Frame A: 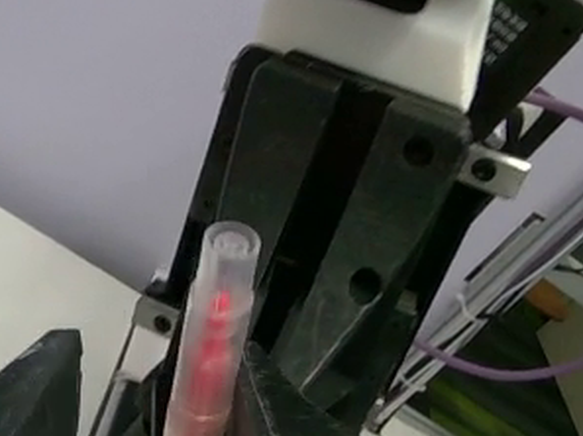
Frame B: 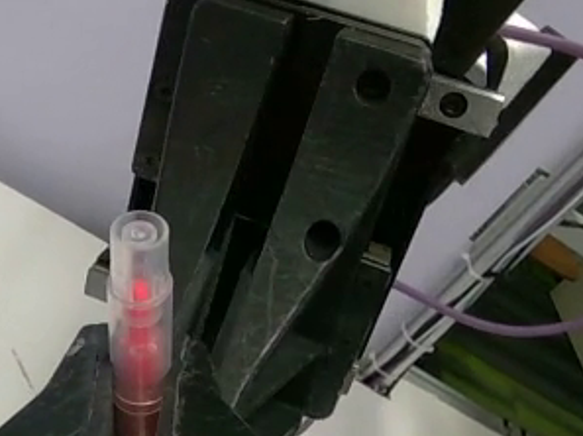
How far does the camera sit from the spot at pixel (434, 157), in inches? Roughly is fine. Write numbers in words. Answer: Eight inches.
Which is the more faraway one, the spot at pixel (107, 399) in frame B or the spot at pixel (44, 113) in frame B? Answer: The spot at pixel (44, 113) in frame B.
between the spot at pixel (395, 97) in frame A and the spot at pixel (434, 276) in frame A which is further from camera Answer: The spot at pixel (434, 276) in frame A.
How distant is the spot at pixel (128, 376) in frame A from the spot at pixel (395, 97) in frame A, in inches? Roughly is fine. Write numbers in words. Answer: Twenty-one inches.
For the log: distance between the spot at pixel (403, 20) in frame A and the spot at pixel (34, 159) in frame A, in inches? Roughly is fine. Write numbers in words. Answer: Twenty-seven inches.
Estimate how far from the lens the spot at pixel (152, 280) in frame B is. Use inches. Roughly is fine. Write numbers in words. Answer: Four inches.
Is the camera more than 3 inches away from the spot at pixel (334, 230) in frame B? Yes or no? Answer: Yes.
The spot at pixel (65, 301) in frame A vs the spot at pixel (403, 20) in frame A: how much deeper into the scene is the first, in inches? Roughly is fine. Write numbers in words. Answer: Twenty-one inches.
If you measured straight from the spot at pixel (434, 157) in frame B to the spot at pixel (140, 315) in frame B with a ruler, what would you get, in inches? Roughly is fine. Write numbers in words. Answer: Four inches.
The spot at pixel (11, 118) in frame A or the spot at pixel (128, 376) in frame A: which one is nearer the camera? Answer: The spot at pixel (128, 376) in frame A.
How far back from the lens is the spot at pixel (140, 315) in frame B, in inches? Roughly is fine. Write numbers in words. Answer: Five inches.
